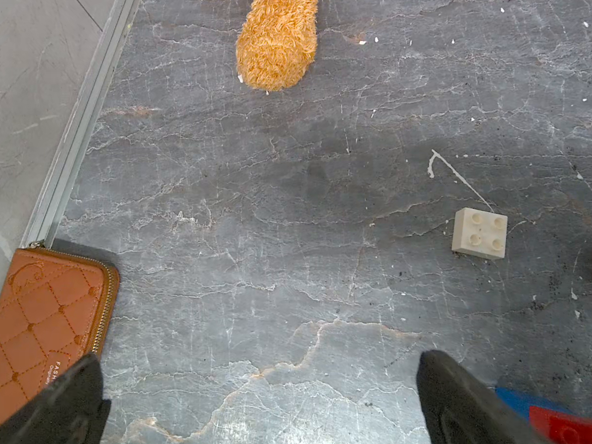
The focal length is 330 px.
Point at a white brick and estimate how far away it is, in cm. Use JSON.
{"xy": [480, 228], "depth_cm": 25.9}
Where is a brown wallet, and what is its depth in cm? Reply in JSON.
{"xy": [57, 298], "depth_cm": 28.3}
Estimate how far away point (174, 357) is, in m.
0.28
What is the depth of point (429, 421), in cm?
9.2
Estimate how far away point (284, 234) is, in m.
0.30
